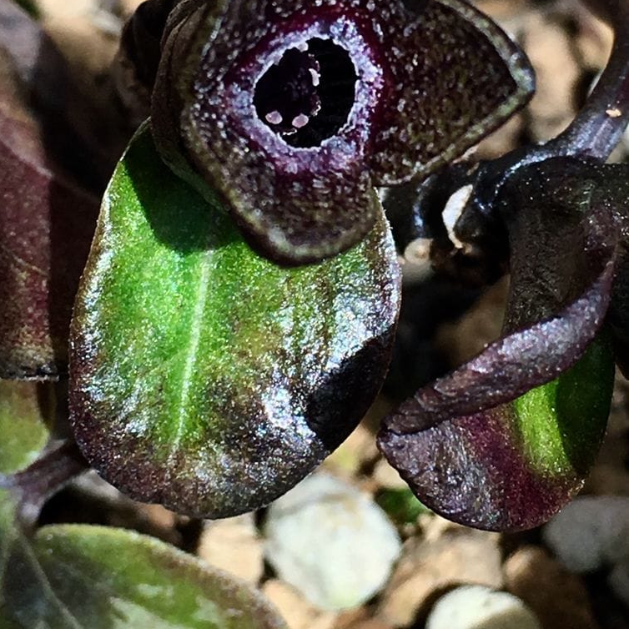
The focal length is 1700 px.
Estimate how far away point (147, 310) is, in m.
0.08
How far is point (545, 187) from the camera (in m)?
0.08
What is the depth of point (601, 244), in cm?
7.8
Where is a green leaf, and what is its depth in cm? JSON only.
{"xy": [218, 348], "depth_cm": 8.5}
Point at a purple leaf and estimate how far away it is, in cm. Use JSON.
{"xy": [525, 373], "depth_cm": 7.3}
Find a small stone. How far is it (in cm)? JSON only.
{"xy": [330, 543], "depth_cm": 10.0}
